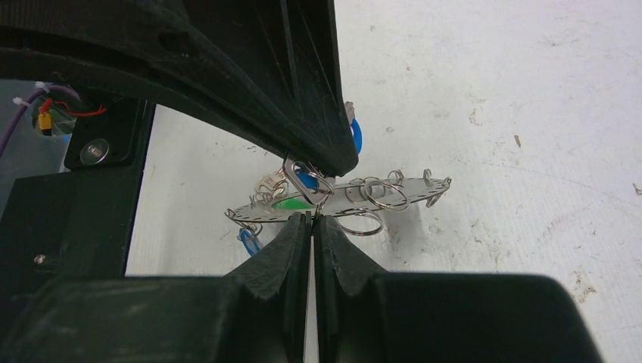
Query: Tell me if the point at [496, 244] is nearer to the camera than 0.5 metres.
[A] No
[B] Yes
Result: B
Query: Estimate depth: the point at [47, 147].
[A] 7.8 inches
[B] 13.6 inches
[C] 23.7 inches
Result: B
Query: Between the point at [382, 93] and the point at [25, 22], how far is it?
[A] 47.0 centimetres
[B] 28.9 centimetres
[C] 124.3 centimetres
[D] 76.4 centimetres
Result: B
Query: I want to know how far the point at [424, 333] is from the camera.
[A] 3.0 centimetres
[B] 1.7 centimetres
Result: A
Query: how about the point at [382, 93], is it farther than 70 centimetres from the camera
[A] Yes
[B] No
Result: B
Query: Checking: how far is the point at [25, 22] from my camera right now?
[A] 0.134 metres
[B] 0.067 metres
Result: B
